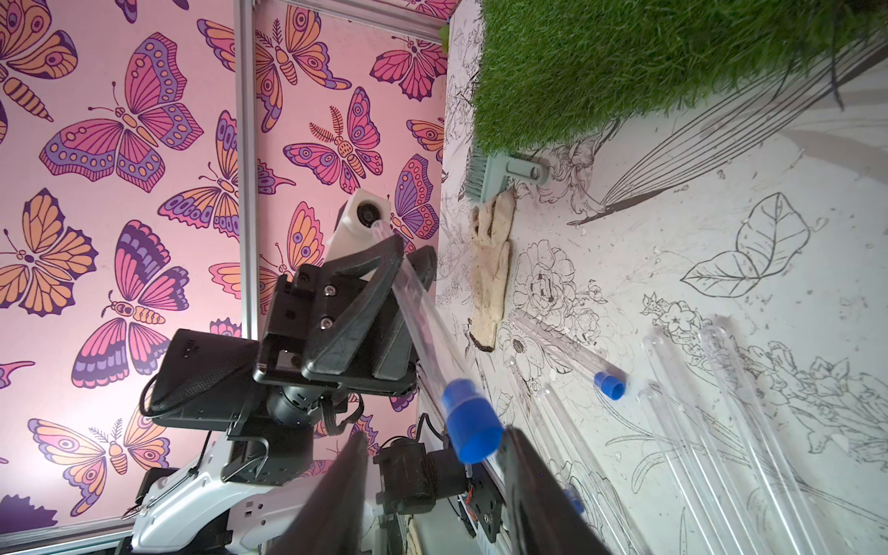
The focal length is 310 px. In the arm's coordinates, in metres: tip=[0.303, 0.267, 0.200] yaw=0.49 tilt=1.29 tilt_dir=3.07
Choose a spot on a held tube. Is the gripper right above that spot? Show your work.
Held tube: at (422, 327)
Going straight down, the gripper lands at: (805, 392)
Gap right in the picture ~ -0.033 m
Gap up in the picture ~ 0.032 m
Picture right, in the arm's axes = (cos(yaw), sin(yaw)) = (cos(0.49), sin(0.49)) = (0.882, 0.471)
Picture up, in the arm's axes = (-sin(yaw), cos(yaw)) = (-0.471, 0.882)
Move = gap right * picture right + gap up * picture up = -0.033 * (0.882, 0.471) + 0.032 * (-0.471, 0.882) = (-0.044, 0.013) m
Target = tip + move = (0.303, 0.267) + (-0.044, 0.013) = (0.259, 0.280) m
Distance to move = sqrt((-0.044)**2 + 0.013**2) = 0.046 m
Lined up (within 0.02 m)? 0.046 >= 0.02, so no
